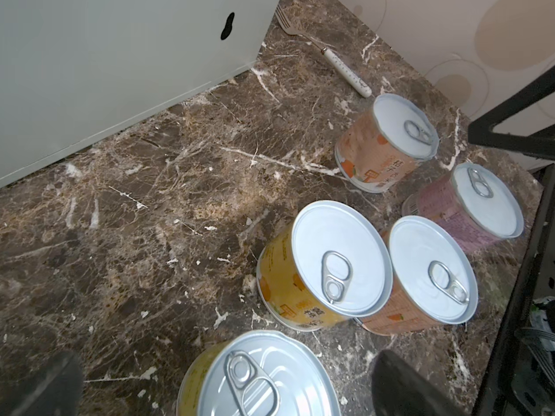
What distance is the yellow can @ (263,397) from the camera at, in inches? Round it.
6 in.
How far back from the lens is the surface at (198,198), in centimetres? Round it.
25 cm.
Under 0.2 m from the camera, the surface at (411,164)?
Nope.
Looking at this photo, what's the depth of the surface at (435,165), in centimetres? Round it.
42 cm.
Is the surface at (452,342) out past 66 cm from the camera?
Nope.
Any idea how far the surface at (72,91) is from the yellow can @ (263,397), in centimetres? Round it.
20 cm.
